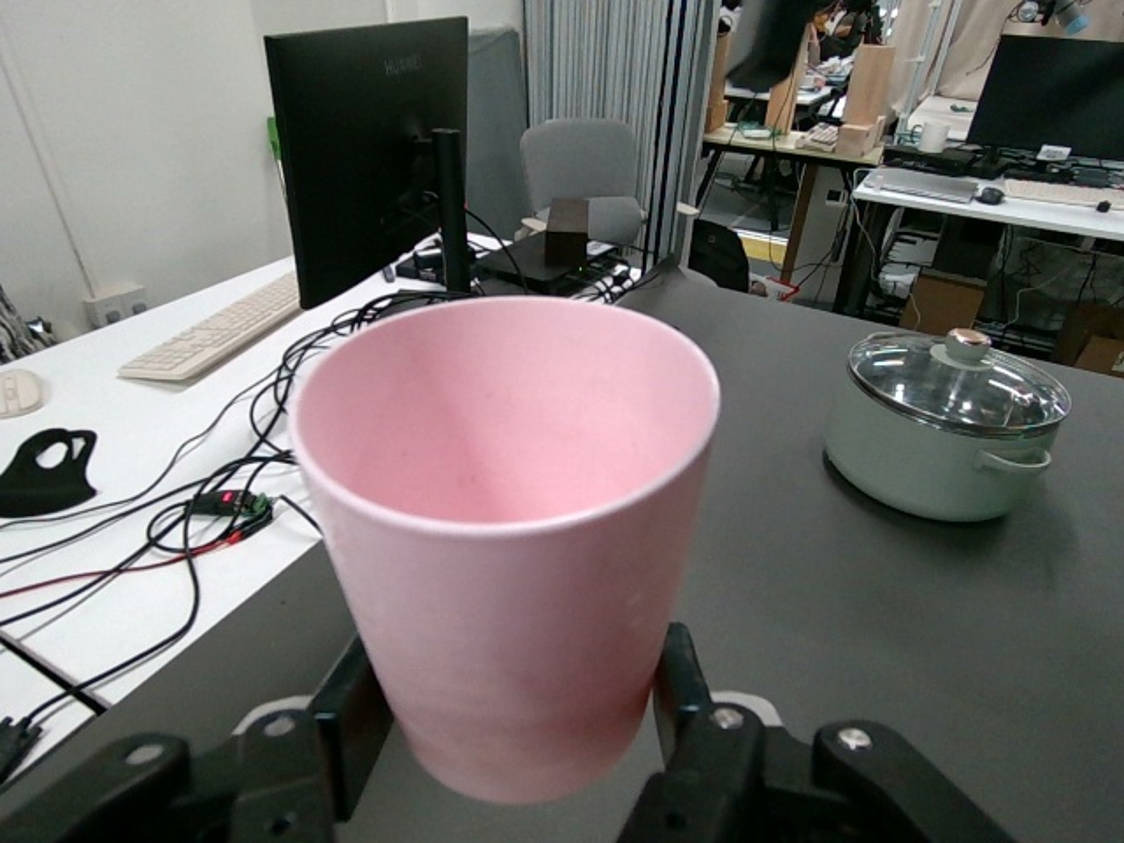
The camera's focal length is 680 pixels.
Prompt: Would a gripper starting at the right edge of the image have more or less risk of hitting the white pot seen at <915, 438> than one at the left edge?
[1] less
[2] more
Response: [2] more

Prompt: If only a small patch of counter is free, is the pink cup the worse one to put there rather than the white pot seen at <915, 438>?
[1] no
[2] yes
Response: [1] no

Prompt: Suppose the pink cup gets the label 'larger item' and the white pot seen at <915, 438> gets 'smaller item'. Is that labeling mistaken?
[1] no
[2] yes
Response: [2] yes

